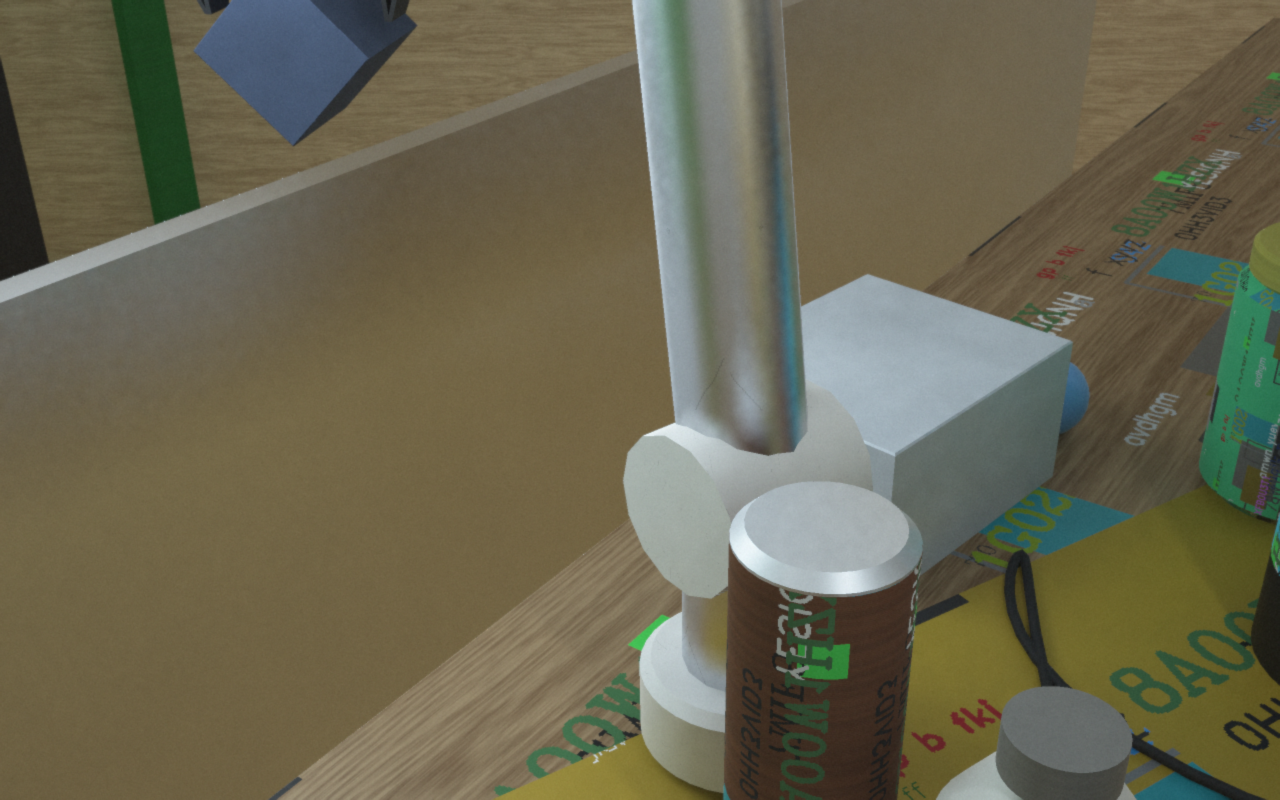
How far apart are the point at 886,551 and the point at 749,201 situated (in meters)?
0.107

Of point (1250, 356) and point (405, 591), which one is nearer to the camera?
point (1250, 356)

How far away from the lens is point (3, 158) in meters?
2.056

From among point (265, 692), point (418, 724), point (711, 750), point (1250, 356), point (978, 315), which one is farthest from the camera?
point (265, 692)

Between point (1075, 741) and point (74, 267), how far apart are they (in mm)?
454

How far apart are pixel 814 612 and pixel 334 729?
51.3 centimetres

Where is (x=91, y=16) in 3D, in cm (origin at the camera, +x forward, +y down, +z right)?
(275.0, -77.1, -110.2)

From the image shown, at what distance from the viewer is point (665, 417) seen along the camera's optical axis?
3.336ft

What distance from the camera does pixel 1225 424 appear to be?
611 mm

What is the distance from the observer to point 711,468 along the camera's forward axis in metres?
0.413

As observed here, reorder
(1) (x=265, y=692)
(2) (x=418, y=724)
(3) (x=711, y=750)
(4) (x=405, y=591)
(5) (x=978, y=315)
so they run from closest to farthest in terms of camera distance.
1. (3) (x=711, y=750)
2. (2) (x=418, y=724)
3. (5) (x=978, y=315)
4. (1) (x=265, y=692)
5. (4) (x=405, y=591)

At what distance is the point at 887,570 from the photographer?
35.9 cm

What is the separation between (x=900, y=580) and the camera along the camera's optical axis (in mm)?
361

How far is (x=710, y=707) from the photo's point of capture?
45.8 centimetres

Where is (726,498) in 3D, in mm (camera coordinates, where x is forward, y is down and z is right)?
(411, 30, 26)

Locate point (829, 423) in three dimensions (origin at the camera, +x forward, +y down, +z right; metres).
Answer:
(0.438, 0.008, 0.061)

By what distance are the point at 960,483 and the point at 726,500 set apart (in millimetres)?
202

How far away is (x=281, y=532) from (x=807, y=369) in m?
0.301

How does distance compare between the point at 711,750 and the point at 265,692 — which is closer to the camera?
the point at 711,750

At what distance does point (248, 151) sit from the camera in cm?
287.8

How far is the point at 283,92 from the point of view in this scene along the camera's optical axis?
59.2 centimetres

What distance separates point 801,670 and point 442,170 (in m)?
0.452
